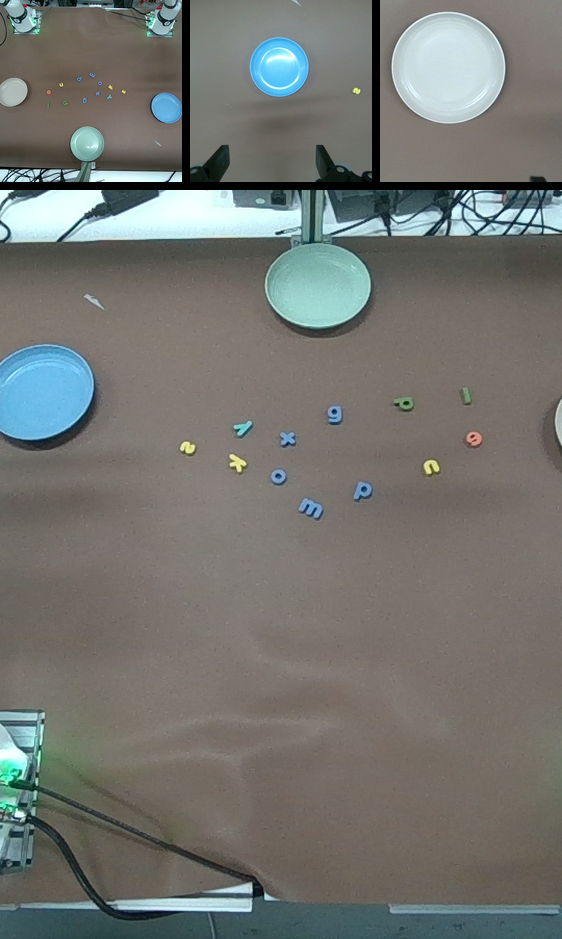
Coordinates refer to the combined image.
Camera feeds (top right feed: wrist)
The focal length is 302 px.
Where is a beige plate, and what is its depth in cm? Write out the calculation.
Location: (405, 88)
Opposite edges: (391, 67), (505, 67)
Apparent size = 505 - 391 = 114 px
Real size ≈ 19.9 cm
Distance from the camera = focal length * real size / apparent size = 302 * 19.9 / 114 = 52.7 cm
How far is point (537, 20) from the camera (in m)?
0.53
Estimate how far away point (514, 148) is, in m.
0.58
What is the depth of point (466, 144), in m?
0.58
